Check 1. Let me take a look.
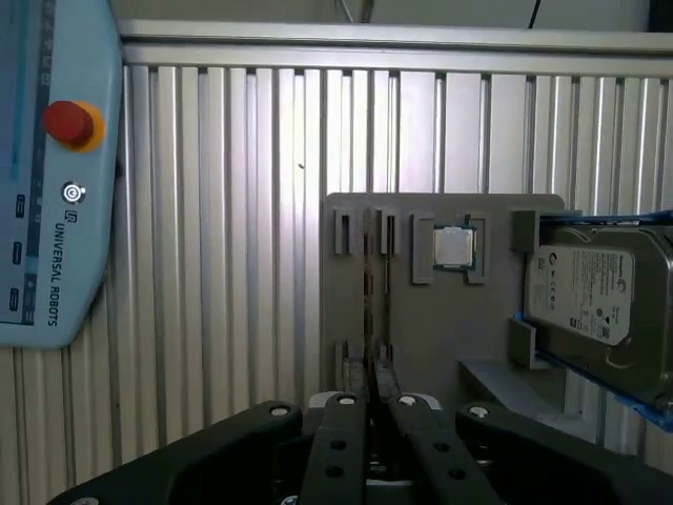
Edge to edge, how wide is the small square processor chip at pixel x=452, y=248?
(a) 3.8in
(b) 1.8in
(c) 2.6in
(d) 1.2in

d

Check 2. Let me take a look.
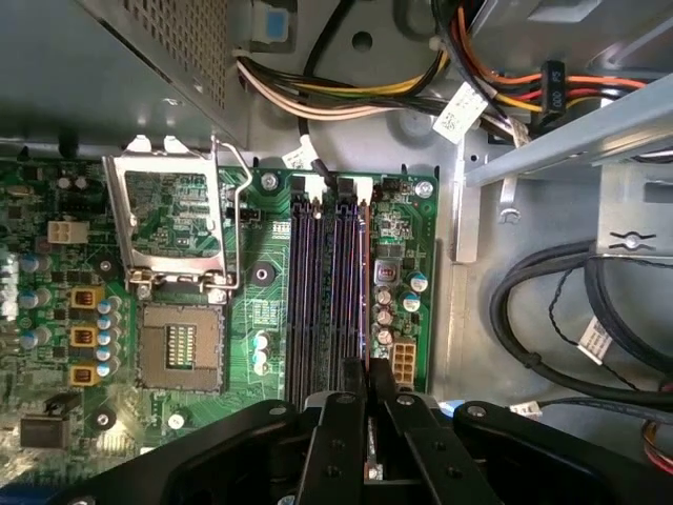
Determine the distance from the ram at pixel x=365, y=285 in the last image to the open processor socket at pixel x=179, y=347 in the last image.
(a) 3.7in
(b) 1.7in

a

